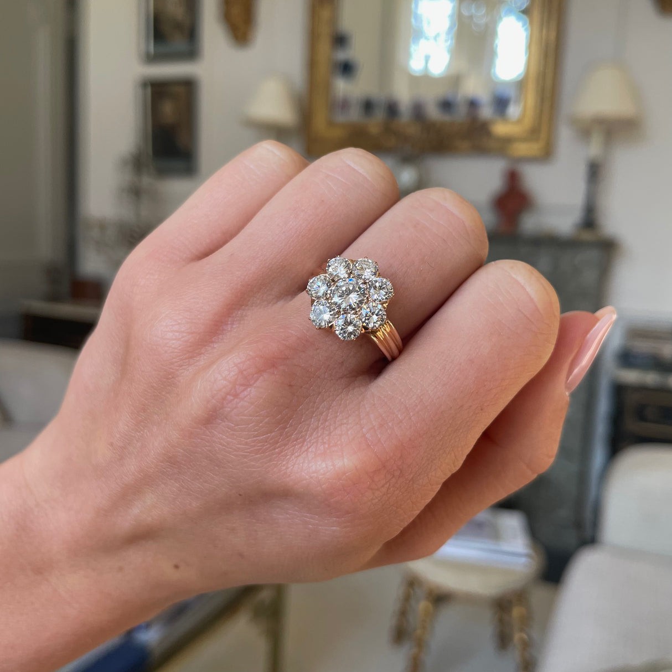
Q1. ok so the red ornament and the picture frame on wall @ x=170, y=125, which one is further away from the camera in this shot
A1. The picture frame on wall

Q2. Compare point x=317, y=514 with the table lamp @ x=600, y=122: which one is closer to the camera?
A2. Point x=317, y=514

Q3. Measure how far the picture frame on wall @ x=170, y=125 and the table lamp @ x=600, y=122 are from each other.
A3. 160.7 cm

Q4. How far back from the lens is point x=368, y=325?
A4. 91.0 cm

